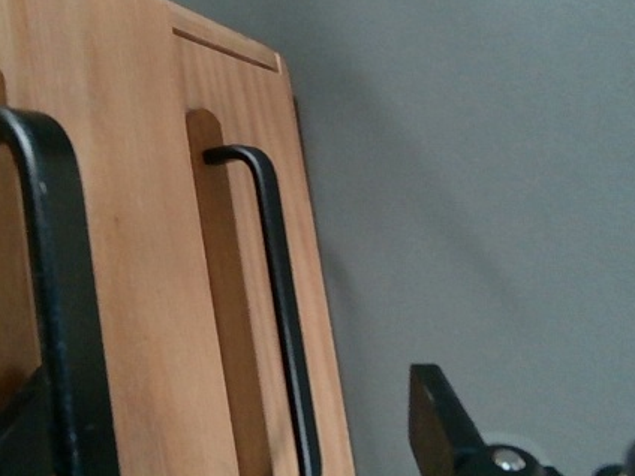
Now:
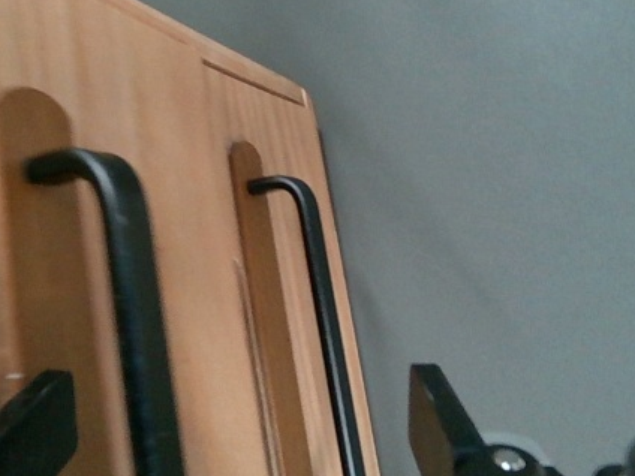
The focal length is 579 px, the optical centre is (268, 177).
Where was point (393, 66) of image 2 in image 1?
[370, 30]
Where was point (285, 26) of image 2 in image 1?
out of view
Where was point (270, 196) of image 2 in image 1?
[229, 167]
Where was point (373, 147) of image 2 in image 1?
[349, 115]
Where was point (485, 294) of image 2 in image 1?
[461, 267]
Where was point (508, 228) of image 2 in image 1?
[486, 199]
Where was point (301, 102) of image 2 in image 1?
[275, 68]
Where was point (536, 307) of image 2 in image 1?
[513, 281]
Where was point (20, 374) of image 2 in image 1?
out of view
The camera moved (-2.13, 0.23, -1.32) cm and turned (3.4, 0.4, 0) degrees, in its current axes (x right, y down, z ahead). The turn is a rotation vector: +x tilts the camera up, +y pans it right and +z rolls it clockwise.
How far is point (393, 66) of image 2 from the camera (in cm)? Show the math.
Match in image 1: (370, 30)
Lens distortion: small
Without the rotation = (370, 30) rotated by (-3.4, -0.4, 0) degrees = (365, 66)
Parallax in x = 365 - 393 = -28 px
Pixels from centre = 365 - 268 = 97 px
Depth = (focal length * move right - pixels from centre * move ahead) / parallax = (579 * (-2.13) - 97 * (-1.32)) / (-28) = (-1233.27 - (-128.04)) / (-28) = -1105.23 / (-28) = 39.5 cm
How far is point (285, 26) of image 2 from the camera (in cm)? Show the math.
Match in image 1: out of view, so can't triangulate
Depth: about 42.8 cm
